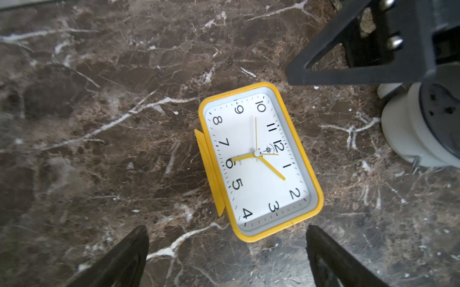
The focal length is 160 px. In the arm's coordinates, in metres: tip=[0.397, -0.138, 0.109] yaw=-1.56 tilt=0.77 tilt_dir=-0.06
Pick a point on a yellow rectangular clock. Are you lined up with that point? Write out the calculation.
Yellow rectangular clock: at (266, 187)
Going straight down, the gripper lands at: (222, 215)
Gap right in the picture ≈ 0.045 m
Gap up in the picture ≈ 0.028 m
Picture right, in the arm's axes = (cos(yaw), sin(yaw)) = (cos(-1.56), sin(-1.56)) = (0.011, -1.000)
Picture up, in the arm's axes = (-sin(yaw), cos(yaw)) = (1.000, 0.011)
Move = gap right · picture right + gap up · picture up = 0.045 · (0.011, -1.000) + 0.028 · (1.000, 0.011) = (0.028, -0.045) m
Goal = tip + move = (0.397, -0.138) + (0.028, -0.045) = (0.425, -0.183) m
Length of the move = √(0.028² + (-0.045)²) = 0.053 m
Lined up (within 0.02 m)? 0.053 ≥ 0.02, so no
